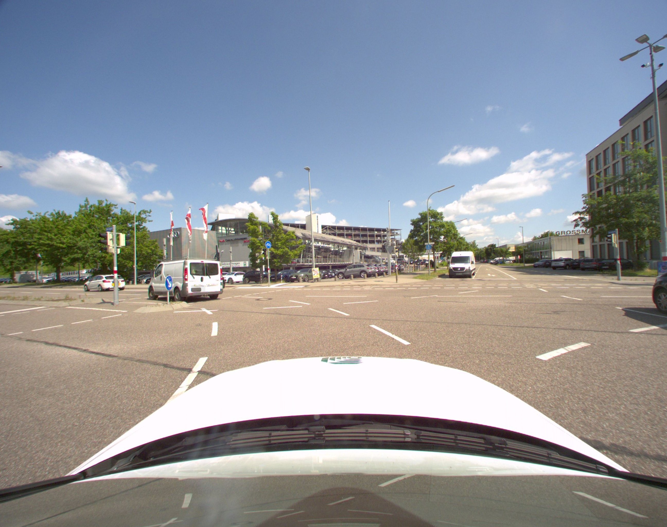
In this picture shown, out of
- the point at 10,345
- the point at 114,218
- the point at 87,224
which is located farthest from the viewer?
the point at 114,218

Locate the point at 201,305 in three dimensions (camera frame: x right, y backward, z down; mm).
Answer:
(-5916, -10817, 1872)

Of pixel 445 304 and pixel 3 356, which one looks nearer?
pixel 3 356

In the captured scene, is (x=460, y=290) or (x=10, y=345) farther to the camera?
(x=460, y=290)

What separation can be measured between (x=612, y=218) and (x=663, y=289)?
94.1 ft

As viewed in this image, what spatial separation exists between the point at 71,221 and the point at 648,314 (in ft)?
172

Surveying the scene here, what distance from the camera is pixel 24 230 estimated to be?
39602 mm

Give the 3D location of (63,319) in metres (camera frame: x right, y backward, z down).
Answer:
(-10.03, -9.10, 2.06)

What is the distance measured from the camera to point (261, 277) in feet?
77.1

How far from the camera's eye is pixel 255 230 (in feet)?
73.4

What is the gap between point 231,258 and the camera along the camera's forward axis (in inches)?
1684

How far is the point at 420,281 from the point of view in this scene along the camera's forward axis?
21.3 meters

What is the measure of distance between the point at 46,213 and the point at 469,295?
49.7 m

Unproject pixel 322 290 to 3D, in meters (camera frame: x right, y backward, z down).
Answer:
(-1.03, -16.18, 1.83)

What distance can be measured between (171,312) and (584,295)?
16.3 metres

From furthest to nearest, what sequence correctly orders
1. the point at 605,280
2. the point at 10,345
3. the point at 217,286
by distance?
the point at 605,280
the point at 217,286
the point at 10,345

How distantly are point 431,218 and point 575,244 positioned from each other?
66396mm

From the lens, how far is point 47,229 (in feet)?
108

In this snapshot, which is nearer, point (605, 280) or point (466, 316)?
point (466, 316)

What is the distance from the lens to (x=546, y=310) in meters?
7.30

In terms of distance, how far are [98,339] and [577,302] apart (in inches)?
559

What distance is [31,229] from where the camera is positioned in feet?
121

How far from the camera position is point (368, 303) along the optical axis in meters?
9.79
